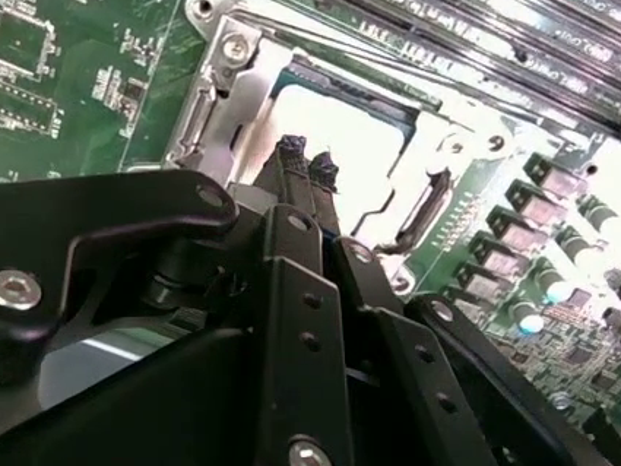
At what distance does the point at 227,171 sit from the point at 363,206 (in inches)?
1.68

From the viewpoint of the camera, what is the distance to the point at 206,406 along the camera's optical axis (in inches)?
2.87

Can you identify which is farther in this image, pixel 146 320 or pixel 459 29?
pixel 459 29

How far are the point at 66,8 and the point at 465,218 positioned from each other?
0.444 feet

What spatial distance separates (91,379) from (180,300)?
0.102 m

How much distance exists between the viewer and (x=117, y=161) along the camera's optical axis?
0.576ft

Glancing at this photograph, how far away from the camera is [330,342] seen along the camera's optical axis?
0.086m

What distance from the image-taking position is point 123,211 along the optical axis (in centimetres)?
9.3

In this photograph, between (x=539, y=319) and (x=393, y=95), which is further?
(x=539, y=319)

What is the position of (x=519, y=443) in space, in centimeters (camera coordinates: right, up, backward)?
(3.5, -3.5, -10.1)

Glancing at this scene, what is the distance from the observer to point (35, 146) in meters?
0.172

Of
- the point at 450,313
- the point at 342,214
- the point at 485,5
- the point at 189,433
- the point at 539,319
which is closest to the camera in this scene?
the point at 189,433

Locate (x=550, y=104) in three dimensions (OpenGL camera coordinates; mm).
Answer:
(68, 37, -173)

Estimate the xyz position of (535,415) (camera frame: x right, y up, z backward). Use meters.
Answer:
(0.037, -0.031, -0.102)

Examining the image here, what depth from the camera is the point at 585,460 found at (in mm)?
95

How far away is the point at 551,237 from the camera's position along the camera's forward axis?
19.7cm

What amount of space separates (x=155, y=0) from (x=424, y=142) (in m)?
0.085

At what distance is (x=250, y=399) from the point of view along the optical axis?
0.235ft

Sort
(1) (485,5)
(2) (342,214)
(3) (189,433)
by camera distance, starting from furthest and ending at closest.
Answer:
1. (2) (342,214)
2. (1) (485,5)
3. (3) (189,433)

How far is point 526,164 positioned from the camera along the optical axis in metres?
0.183

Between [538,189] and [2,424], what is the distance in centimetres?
16.5

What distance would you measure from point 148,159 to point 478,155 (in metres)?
0.100

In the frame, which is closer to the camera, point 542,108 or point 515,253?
point 542,108
